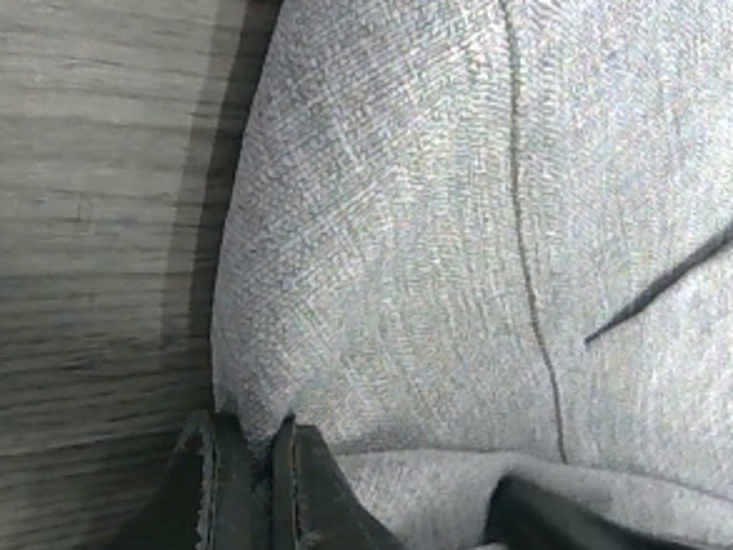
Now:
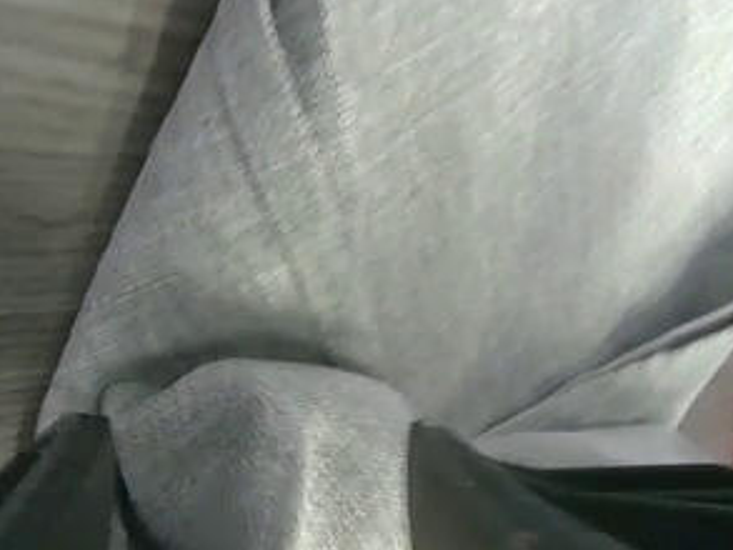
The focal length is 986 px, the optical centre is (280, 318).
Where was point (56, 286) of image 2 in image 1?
[148, 408]
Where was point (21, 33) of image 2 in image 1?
[118, 151]
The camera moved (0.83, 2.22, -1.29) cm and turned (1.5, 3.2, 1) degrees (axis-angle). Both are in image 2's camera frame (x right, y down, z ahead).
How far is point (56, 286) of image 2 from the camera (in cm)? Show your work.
In image 1: (148, 408)
Lens distortion: small
With the camera's turn undone = (148, 408) rotated by (-1.5, -3.2, -1) degrees = (93, 438)
Parallax in y = 438 - 286 = 152 px
Pixels from centre = 438 - 318 = 120 px
Depth = (focal length · move down - pixels from centre · move ahead) / parallax = (986 · 2.22 - 120 · (-1.29)) / 152 = (2188.92 - (-154.8)) / 152 = 2343.72 / 152 = 15.4 cm
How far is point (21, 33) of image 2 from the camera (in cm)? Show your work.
In image 1: (118, 151)
Lens distortion: small
With the camera's turn undone = (118, 151) rotated by (-1.5, -3.2, -1) degrees = (59, 179)
Parallax in y = 179 - 33 = 146 px
Pixels from centre = 179 - 318 = -139 px
Depth = (focal length · move down - pixels from centre · move ahead) / parallax = (986 · 2.22 - (-139) · (-1.29)) / 146 = (2188.92 - 179.31) / 146 = 2009.61 / 146 = 13.8 cm
